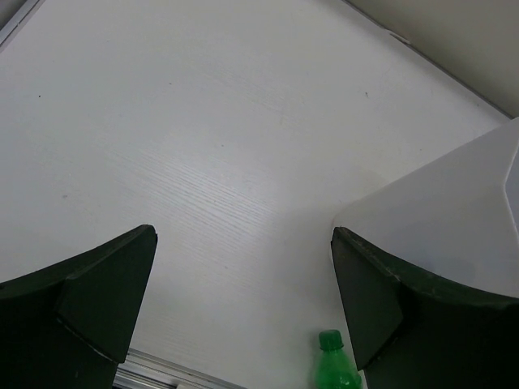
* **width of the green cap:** 3.0 cm
